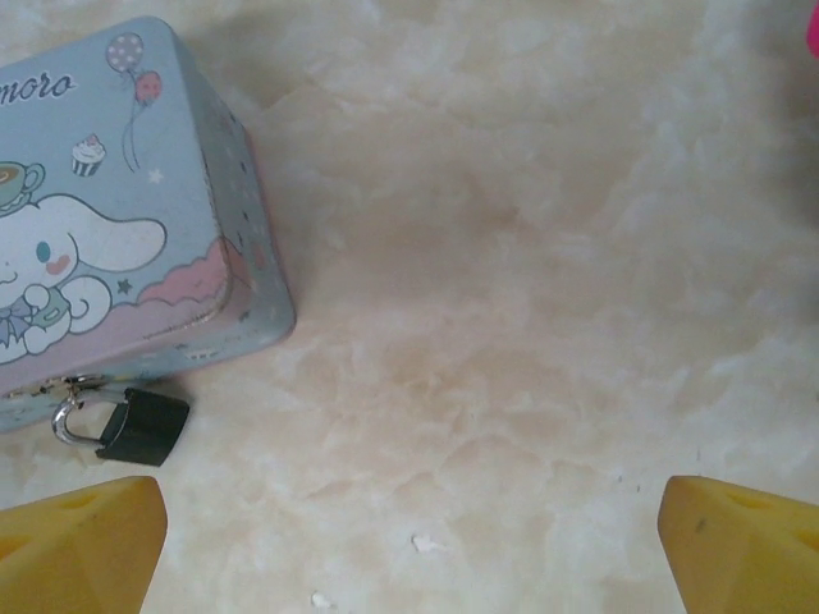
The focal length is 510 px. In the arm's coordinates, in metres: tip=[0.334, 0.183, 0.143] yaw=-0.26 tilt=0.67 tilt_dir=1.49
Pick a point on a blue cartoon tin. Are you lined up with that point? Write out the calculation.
Blue cartoon tin: at (141, 271)
Going straight down, the gripper lands at: (454, 453)
Error right in the picture ≈ -0.104 m
Error up in the picture ≈ 0.067 m
Picture right, in the arm's axes = (cos(yaw), sin(yaw)) = (cos(-0.26), sin(-0.26)) = (0.966, -0.257)
Picture up, in the arm's axes = (-sin(yaw), cos(yaw)) = (0.257, 0.966)
Move = error right · picture right + error up · picture up = -0.104 · (0.966, -0.257) + 0.067 · (0.257, 0.966) = (-0.083, 0.091) m
Target = tip + move = (0.334, 0.183) + (-0.083, 0.091) = (0.251, 0.274) m
Length of the move = √((-0.083)² + 0.091²) = 0.123 m
Lined up (within 0.02 m)? 0.123 ≥ 0.02, so no
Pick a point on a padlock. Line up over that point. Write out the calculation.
Padlock: at (143, 429)
Going straight down, the gripper lands at: (454, 453)
Error right in the picture ≈ -0.136 m
Error up in the picture ≈ 0.012 m
Picture right, in the arm's axes = (cos(yaw), sin(yaw)) = (cos(-0.26), sin(-0.26)) = (0.966, -0.257)
Picture up, in the arm's axes = (-sin(yaw), cos(yaw)) = (0.257, 0.966)
Move = error right · picture right + error up · picture up = -0.136 · (0.966, -0.257) + 0.012 · (0.257, 0.966) = (-0.128, 0.047) m
Target = tip + move = (0.334, 0.183) + (-0.128, 0.047) = (0.206, 0.230) m
Length of the move = √((-0.128)² + 0.047²) = 0.136 m
Lined up before moving (within 0.02 m)? 0.136 ≥ 0.02, so no
